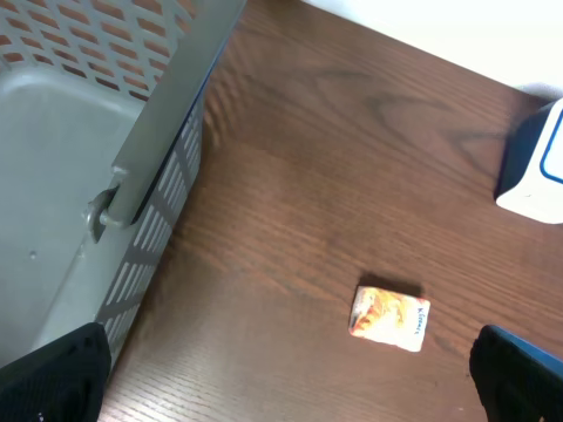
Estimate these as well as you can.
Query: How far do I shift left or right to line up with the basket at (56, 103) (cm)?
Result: About 25.0 centimeters left, I think.
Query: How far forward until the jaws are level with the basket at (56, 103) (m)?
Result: Approx. 0.346 meters.
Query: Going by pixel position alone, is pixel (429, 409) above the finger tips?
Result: No.
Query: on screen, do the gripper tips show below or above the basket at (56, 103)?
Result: In the 2D image, the gripper tips are below the basket at (56, 103).
